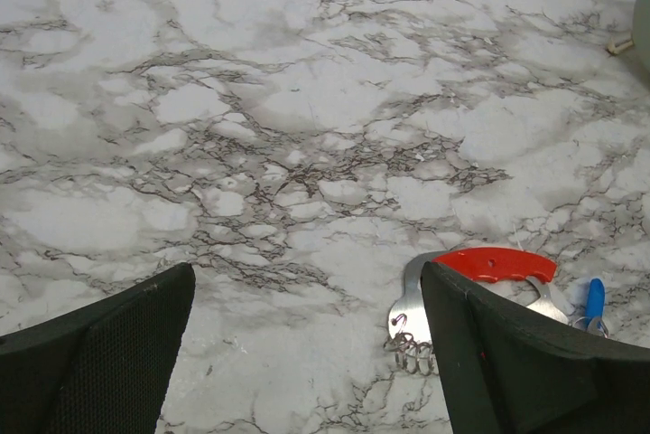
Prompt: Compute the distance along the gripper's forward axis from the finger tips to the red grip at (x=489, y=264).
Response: 9.1 centimeters.

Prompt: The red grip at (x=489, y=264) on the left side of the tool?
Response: Nope.

